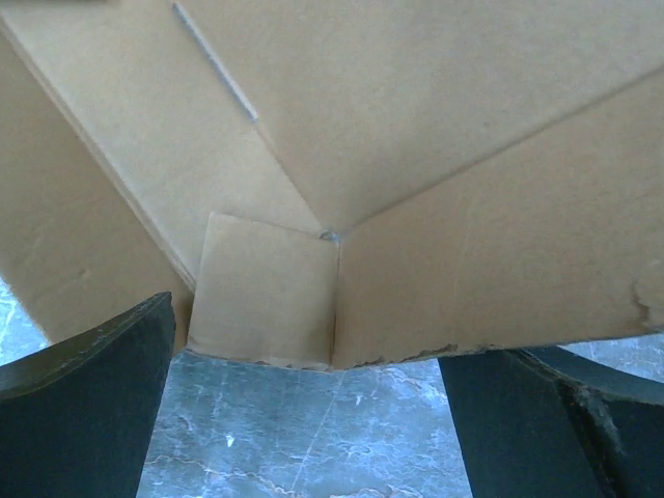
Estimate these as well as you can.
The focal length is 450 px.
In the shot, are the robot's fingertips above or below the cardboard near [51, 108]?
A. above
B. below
B
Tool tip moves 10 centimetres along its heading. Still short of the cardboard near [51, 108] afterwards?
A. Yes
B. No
B
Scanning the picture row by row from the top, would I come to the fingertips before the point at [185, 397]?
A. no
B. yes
B
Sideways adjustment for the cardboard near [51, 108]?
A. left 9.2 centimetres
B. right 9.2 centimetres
A
